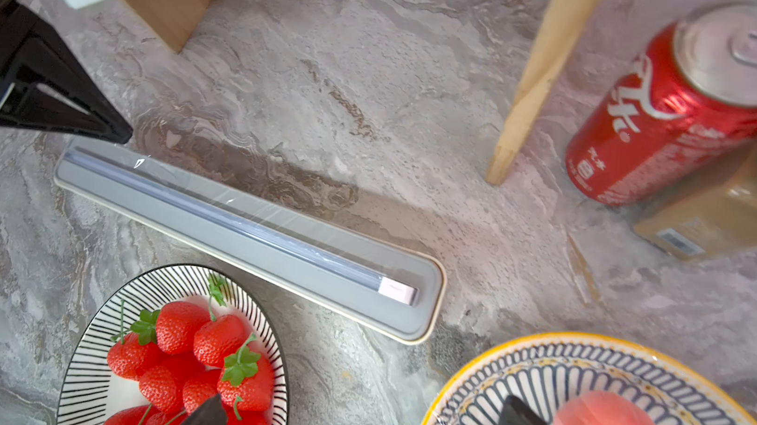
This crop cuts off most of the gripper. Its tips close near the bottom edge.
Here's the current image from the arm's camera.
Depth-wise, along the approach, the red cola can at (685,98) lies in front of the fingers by 3.6 inches.
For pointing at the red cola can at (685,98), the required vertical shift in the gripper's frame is up.
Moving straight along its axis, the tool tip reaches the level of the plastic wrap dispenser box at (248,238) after 5.5 inches.
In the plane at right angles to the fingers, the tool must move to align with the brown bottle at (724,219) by 7.7 inches right and 0.8 inches up.
